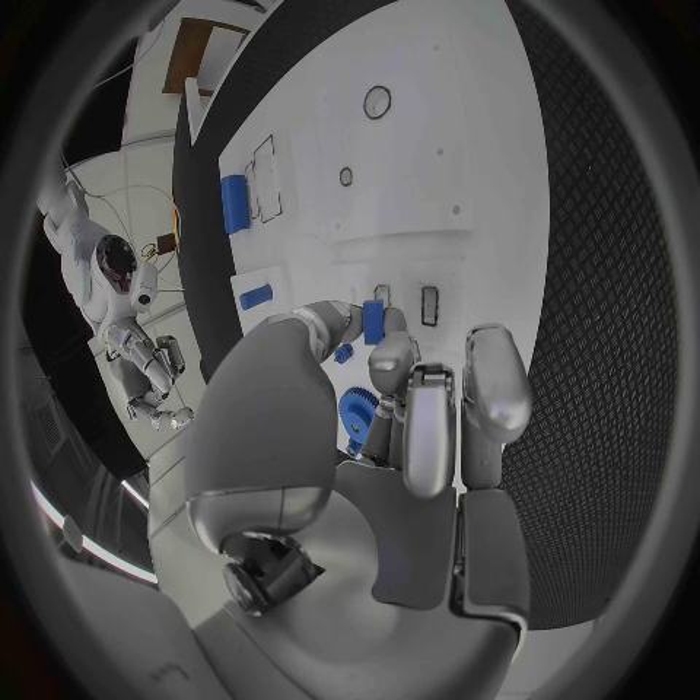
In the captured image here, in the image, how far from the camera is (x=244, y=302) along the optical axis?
0.652ft

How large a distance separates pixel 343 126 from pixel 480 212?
11.2cm

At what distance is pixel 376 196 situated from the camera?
123mm

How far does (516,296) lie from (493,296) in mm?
16

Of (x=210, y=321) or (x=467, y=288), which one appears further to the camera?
(x=210, y=321)

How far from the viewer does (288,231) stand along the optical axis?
0.191 m

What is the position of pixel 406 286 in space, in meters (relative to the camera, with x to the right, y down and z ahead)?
(0.037, -0.036, 0.136)

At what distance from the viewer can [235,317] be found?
0.385 meters

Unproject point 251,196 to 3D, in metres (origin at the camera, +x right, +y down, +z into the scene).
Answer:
(-0.121, -0.147, 0.192)

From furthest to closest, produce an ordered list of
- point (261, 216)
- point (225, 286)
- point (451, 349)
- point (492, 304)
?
point (225, 286) → point (261, 216) → point (451, 349) → point (492, 304)

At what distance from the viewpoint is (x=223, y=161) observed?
0.707ft

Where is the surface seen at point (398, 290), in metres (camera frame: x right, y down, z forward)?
(0.033, -0.035, 0.140)

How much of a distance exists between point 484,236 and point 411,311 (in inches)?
2.54

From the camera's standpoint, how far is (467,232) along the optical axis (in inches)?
4.10

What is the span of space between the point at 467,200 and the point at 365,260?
8.3 centimetres

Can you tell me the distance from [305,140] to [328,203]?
6.1 centimetres

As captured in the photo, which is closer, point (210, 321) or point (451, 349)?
point (451, 349)

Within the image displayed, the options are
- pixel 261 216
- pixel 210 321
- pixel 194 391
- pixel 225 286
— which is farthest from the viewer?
pixel 194 391

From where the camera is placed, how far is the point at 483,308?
115 mm

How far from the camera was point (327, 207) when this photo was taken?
0.491ft

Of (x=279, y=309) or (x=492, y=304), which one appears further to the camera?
(x=279, y=309)

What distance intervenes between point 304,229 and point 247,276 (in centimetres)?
12.3

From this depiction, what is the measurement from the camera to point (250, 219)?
0.220 meters
